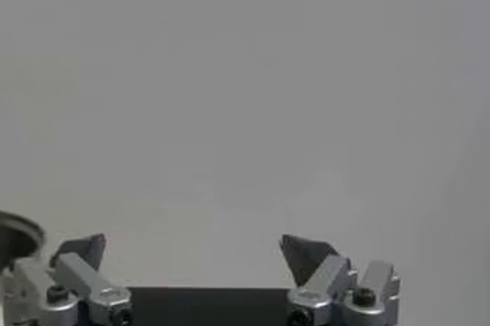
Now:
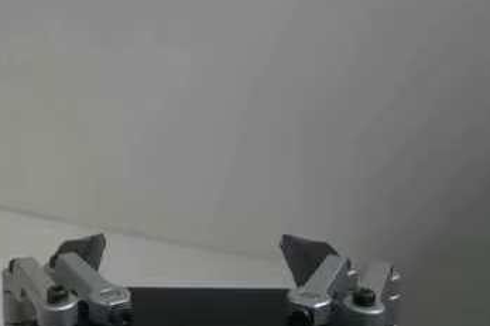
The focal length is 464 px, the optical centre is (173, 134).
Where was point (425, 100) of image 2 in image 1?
out of view
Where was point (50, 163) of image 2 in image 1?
out of view
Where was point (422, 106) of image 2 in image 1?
out of view
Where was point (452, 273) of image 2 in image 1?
out of view
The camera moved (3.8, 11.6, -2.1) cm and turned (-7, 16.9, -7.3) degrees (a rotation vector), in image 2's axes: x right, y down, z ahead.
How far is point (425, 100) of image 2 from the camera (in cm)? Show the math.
In image 1: out of view, so can't triangulate
Depth by eye ≈ 51.8 cm
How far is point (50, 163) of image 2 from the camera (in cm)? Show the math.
In image 1: out of view, so can't triangulate
Depth by eye ≈ 56.4 cm
